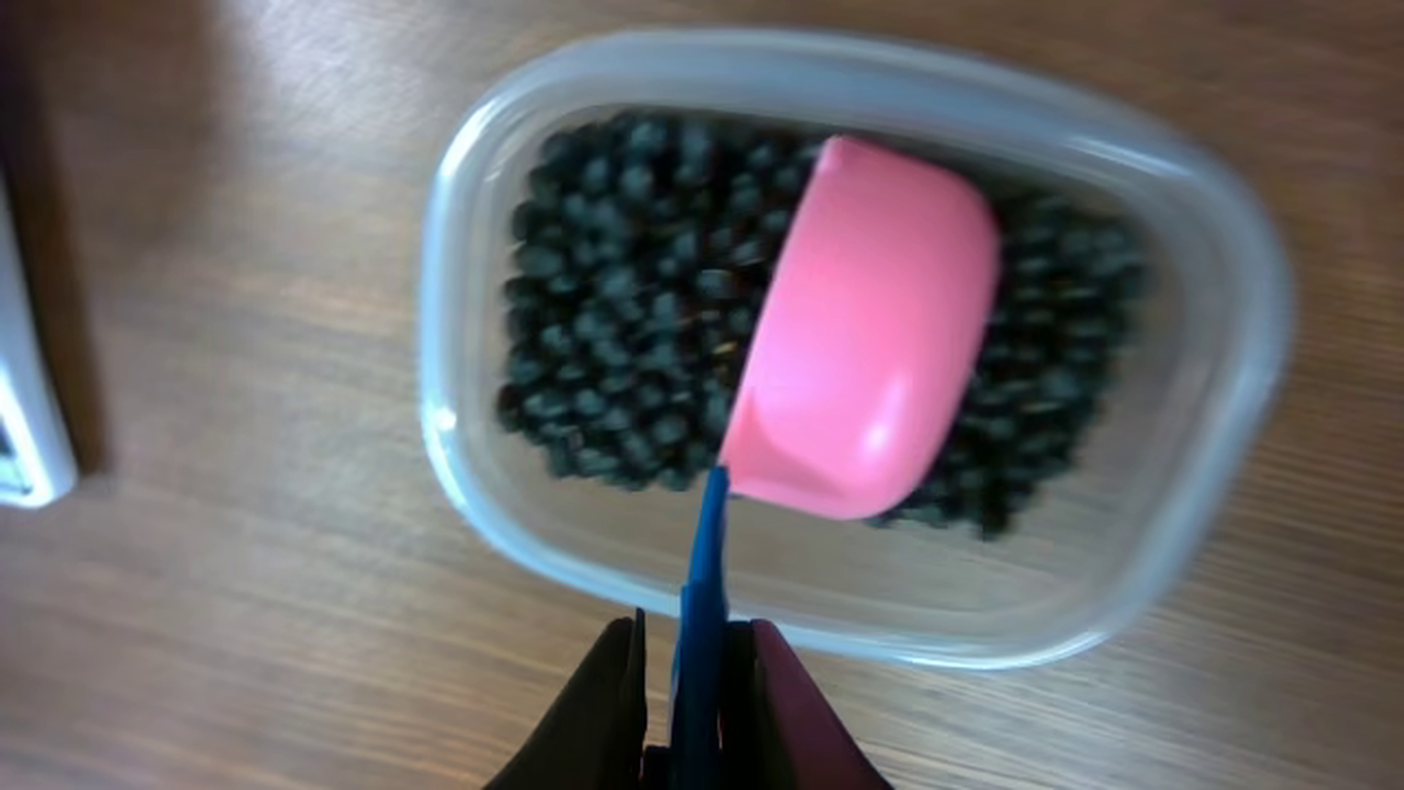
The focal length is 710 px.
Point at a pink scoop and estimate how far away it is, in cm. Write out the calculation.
Pixel: (880, 297)
Edge pixels: (809, 512), (925, 164)
Apparent size = √((925 - 809)² + (512 - 164)²) = 367 px
Real size ≈ 7.8 cm
Depth = focal length × real size / apparent size = 710 × 7.8 / 367 = 15.1 cm
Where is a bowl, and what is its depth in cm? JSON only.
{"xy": [909, 593], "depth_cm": 23.7}
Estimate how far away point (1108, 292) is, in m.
0.149
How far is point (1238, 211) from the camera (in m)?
0.181
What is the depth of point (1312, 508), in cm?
20.7
